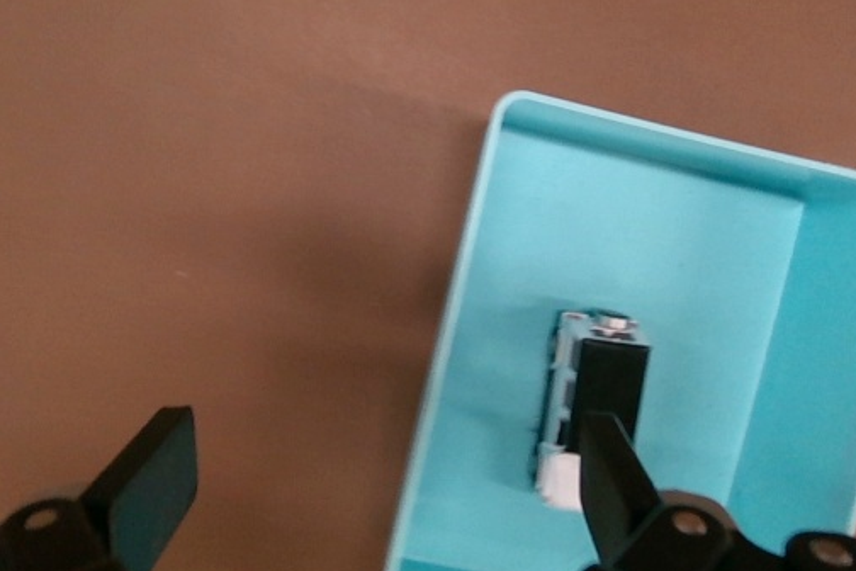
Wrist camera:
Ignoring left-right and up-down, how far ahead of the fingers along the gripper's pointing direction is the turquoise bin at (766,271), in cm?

27.3

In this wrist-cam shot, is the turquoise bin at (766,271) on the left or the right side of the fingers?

right

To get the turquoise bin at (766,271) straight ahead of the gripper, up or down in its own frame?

down

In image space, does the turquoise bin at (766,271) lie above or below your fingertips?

above

